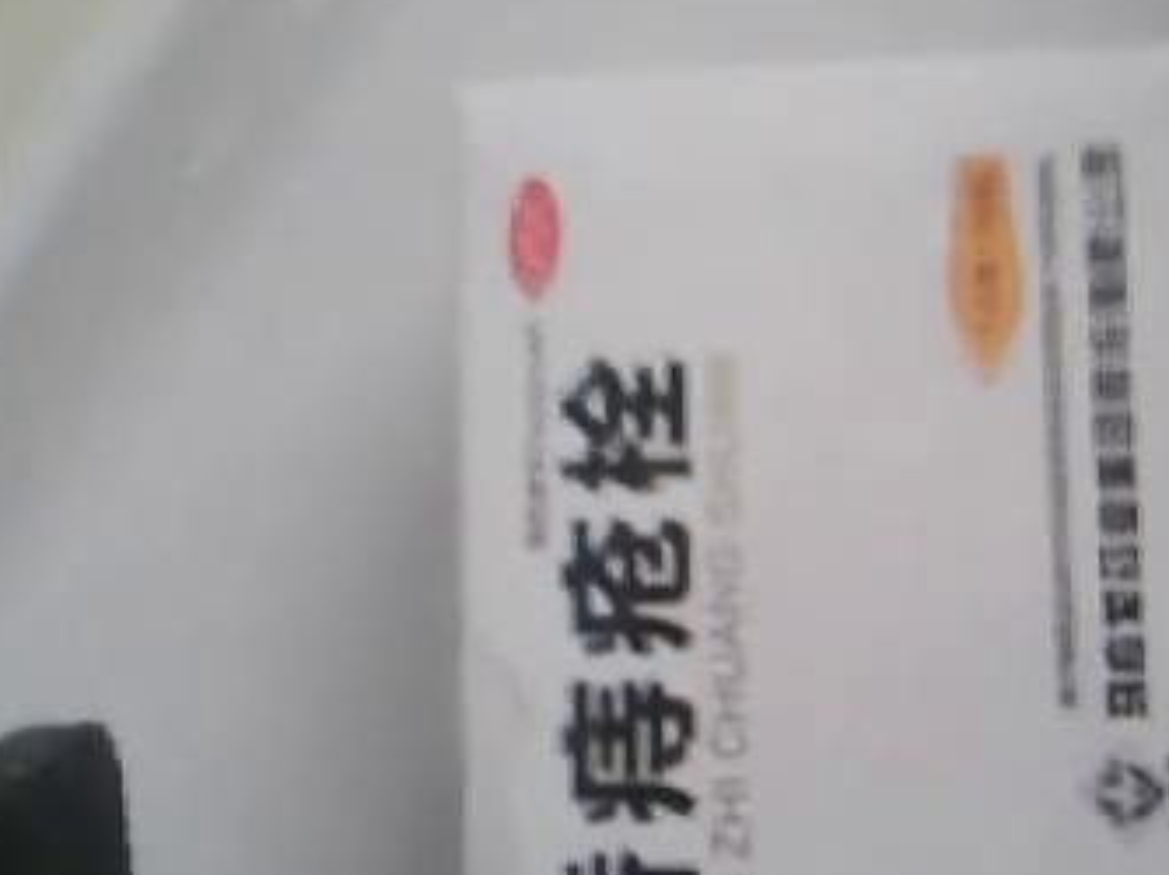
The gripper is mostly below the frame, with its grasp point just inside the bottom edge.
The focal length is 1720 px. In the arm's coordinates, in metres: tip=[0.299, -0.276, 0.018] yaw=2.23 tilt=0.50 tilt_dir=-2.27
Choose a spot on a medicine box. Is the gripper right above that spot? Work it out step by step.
Medicine box: at (869, 656)
Going straight down, the gripper lands at: (833, 861)
Error right in the picture ~ 0.002 m
Error up in the picture ~ 0.015 m
Picture right, in the arm's axes = (cos(yaw), sin(yaw)) = (cos(2.23), sin(2.23)) = (-0.612, 0.790)
Picture up, in the arm's axes = (-sin(yaw), cos(yaw)) = (-0.790, -0.612)
Move = error right * picture right + error up * picture up = 0.002 * (-0.612, 0.790) + 0.015 * (-0.790, -0.612) = (-0.013, -0.008) m
New position = tip + move = (0.299, -0.276) + (-0.013, -0.008) = (0.286, -0.284) m
Distance to move = sqrt((-0.013)**2 + (-0.008)**2) = 0.015 m
Lined up (within 0.02 m)? 0.015 < 0.02, so yes
